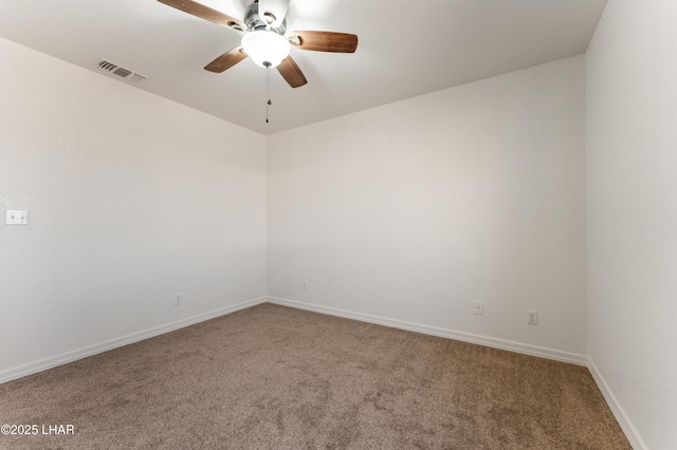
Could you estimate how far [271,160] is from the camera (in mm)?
4219

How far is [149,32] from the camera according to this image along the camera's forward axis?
6.55 ft

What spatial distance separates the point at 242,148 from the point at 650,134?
390 centimetres

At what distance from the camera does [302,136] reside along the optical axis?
3.90 metres

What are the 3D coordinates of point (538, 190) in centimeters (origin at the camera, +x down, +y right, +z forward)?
(-30, 173, 239)

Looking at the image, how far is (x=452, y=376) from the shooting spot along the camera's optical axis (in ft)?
6.77

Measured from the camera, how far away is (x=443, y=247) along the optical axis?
9.28 ft

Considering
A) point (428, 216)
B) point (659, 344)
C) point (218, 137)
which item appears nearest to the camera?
point (659, 344)

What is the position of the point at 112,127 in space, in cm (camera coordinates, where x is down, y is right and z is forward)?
(-93, -215, 263)

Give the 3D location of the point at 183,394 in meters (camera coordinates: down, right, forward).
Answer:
(1.13, -1.04, 1.85)

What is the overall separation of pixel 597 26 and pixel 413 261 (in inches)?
90.8

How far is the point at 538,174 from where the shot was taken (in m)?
2.39

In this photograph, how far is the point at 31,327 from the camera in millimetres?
2160

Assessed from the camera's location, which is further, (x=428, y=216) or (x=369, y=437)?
(x=428, y=216)

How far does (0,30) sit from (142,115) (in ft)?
3.26

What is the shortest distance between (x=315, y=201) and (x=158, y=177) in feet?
5.98

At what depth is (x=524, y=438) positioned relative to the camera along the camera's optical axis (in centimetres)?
145

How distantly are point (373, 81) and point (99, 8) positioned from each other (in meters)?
2.09

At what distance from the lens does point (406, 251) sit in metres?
3.05

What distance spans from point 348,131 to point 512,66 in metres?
1.77

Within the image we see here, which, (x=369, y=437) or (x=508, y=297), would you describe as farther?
(x=508, y=297)

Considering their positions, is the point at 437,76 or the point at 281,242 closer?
the point at 437,76

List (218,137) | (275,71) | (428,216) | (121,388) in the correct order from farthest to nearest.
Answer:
(218,137) → (428,216) → (275,71) → (121,388)
